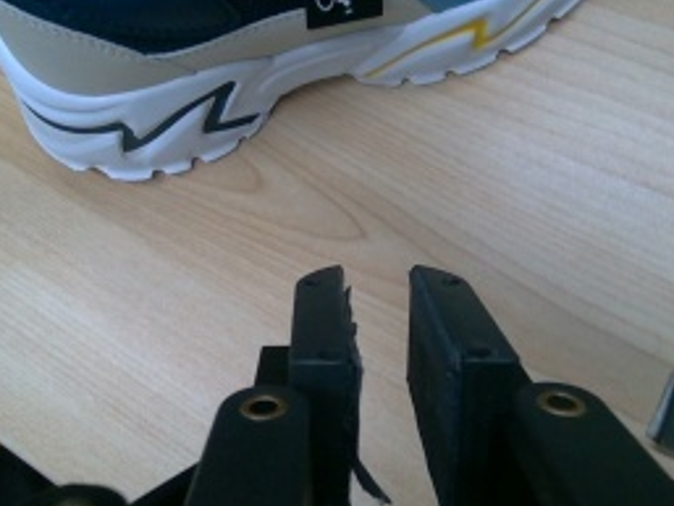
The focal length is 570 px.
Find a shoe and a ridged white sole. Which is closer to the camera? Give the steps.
Shoe: pixel (156, 48), depth ≈ 14.7 cm
Ridged white sole: pixel (140, 135), depth ≈ 18.0 cm
Compare the depths: 14.7 < 18.0
Closer: shoe
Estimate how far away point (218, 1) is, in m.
0.14
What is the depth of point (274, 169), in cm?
19.6
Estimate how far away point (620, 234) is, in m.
0.17
